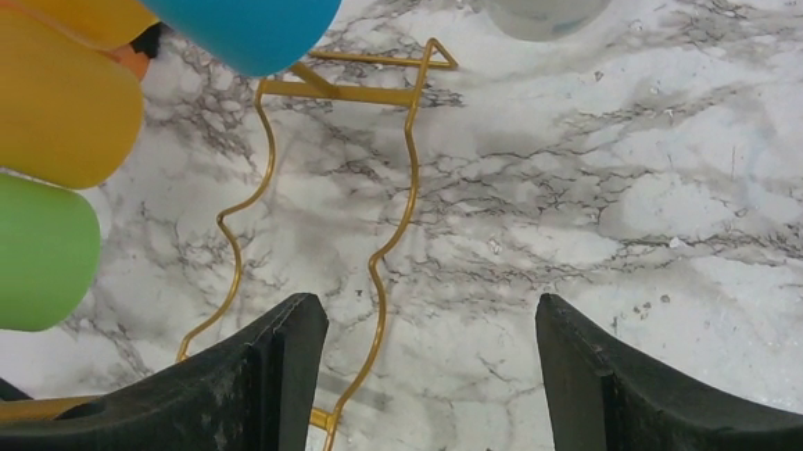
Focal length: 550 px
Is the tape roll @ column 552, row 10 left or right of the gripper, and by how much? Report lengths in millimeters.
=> Maybe 81 millimeters right.
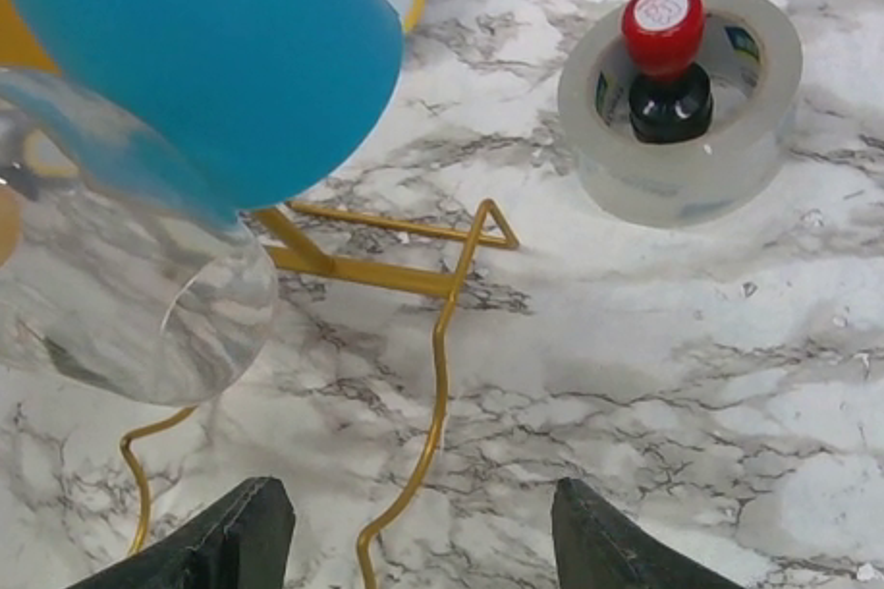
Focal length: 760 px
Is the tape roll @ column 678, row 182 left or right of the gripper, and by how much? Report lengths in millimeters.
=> Maybe 113 millimeters right.
